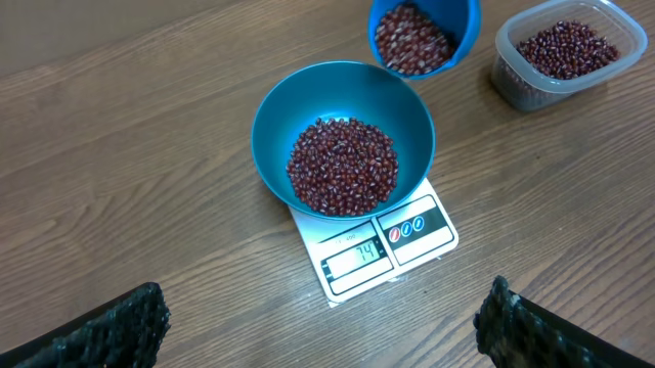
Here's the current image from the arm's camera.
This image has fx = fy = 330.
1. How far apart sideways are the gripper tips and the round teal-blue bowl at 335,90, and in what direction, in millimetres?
7 to the right
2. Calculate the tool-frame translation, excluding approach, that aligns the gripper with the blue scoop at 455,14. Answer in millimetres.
104 to the right, 79 up
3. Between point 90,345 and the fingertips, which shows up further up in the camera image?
the fingertips
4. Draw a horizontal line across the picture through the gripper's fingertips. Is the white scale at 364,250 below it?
no
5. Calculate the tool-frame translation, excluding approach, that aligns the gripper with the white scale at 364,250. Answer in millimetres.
38 to the right, 141 down
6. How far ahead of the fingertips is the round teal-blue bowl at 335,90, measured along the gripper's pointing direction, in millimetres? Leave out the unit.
299
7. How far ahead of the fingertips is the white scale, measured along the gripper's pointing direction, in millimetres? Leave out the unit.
209
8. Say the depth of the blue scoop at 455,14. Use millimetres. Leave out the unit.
270
